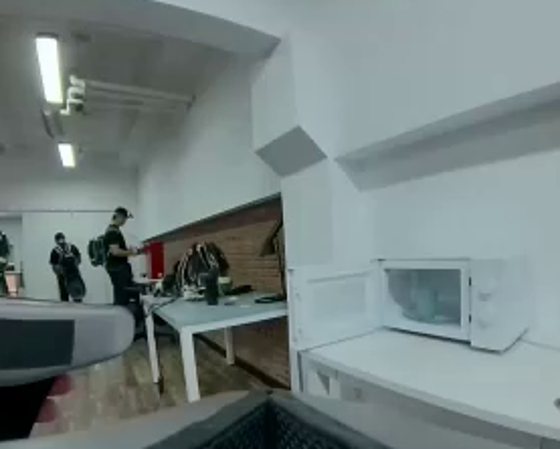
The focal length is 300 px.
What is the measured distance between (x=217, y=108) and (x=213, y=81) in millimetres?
354

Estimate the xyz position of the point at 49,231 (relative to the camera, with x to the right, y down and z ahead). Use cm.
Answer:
(-406.5, 9.4, 464.5)

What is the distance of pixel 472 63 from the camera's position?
83.4cm

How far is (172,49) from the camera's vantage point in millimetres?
2830

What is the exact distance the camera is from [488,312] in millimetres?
680

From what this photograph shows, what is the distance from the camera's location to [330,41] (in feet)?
4.564

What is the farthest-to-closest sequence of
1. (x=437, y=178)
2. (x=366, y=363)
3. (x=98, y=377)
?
(x=98, y=377) > (x=437, y=178) > (x=366, y=363)

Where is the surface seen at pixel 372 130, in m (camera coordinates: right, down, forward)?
(0.382, -0.389, 1.204)

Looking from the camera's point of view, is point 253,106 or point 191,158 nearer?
point 253,106

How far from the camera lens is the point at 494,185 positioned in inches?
36.89

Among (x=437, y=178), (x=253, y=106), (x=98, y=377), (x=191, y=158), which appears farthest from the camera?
(x=191, y=158)

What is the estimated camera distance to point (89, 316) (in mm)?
91

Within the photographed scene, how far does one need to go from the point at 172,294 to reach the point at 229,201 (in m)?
0.870

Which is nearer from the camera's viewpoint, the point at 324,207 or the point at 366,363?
the point at 366,363

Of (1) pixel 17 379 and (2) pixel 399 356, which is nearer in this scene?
(1) pixel 17 379

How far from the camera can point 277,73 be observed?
1.470 m

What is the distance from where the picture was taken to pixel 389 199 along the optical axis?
4.348ft

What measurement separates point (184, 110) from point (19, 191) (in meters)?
3.639

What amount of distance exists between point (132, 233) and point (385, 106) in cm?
535.4

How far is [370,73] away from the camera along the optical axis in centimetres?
119.3

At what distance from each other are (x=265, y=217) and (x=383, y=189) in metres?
1.093

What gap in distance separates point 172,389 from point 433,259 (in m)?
2.210

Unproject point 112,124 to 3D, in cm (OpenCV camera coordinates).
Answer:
(-255.5, -154.5, 422.7)
